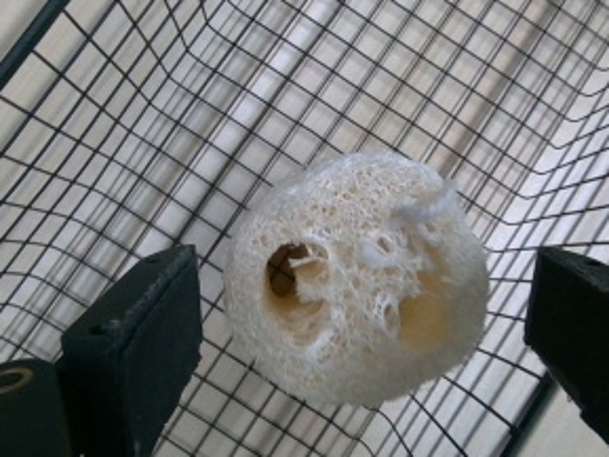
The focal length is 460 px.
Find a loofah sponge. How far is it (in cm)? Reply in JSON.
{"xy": [357, 279], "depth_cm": 10.3}
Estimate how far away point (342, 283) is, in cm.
10.3
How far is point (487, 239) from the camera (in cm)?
18.8
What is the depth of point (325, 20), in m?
0.19
